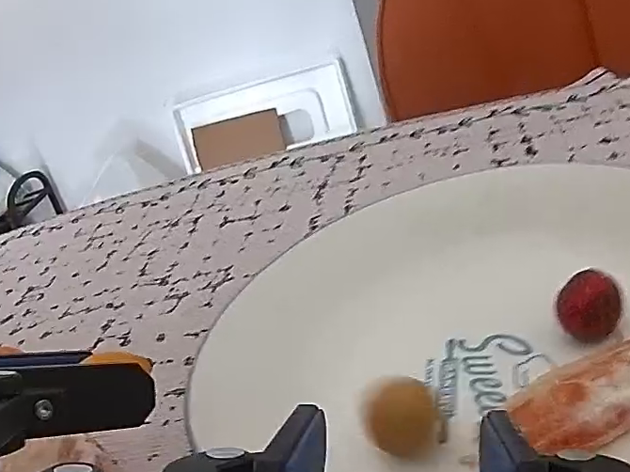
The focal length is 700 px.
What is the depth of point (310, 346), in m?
0.274
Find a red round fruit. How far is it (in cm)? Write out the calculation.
Position in the image: (590, 306)
Opposite edges: (571, 335), (610, 276)
Apparent size = sqrt((610 - 571)^2 + (335 - 276)^2) = 71 px
True size ≈ 2.5 cm
Depth = focal length * true size / apparent size = 700 * 2.5 / 71 = 24.6 cm
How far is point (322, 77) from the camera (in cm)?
170.4
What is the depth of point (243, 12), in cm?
165.4
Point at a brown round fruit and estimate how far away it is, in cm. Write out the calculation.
Position in the image: (402, 416)
Opposite edges: (401, 377), (401, 457)
Apparent size = 457 - 377 = 80 px
True size ≈ 2.6 cm
Depth = focal length * true size / apparent size = 700 * 2.6 / 80 = 22.8 cm
